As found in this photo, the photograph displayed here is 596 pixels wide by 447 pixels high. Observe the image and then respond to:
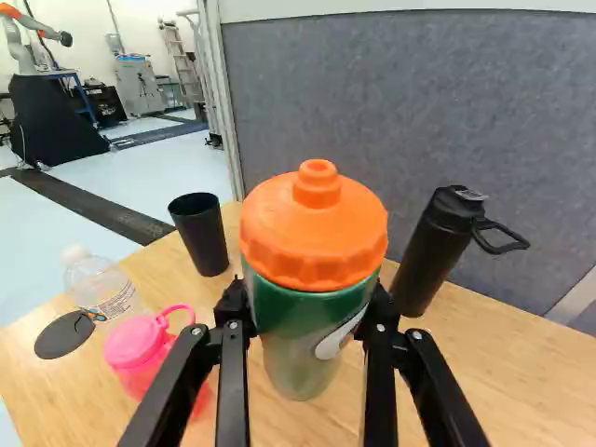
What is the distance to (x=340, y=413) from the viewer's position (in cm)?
30.7

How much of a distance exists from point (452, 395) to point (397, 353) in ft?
0.093

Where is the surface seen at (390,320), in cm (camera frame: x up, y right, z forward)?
(-5.1, 4.8, 12.6)

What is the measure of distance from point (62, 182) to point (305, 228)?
365.4 centimetres

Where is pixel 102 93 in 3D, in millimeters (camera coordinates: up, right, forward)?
(2637, -3871, 4116)

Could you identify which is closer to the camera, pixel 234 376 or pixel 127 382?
pixel 234 376

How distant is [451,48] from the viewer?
33.4 centimetres

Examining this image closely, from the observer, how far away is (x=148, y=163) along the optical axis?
2.901m

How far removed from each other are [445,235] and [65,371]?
2.026 ft

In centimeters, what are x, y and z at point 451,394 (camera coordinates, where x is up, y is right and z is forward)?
(-6.8, 6.0, 9.0)

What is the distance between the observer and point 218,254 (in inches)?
18.53

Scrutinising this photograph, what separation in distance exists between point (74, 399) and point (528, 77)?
0.808 metres

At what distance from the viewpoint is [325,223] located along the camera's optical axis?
7.9 centimetres

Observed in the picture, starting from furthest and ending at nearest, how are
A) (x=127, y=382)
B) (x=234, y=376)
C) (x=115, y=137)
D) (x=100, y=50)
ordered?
(x=100, y=50), (x=115, y=137), (x=127, y=382), (x=234, y=376)

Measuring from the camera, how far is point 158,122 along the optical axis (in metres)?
4.749

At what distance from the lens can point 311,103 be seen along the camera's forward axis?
49.0cm

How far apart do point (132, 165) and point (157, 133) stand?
5.238ft

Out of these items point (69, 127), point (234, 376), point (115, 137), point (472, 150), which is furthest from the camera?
point (115, 137)

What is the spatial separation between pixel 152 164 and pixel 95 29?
3777mm

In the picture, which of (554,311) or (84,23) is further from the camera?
(84,23)

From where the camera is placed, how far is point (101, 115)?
13.693 ft

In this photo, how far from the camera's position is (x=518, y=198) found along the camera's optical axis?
38.2 cm

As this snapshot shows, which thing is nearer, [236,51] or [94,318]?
[94,318]
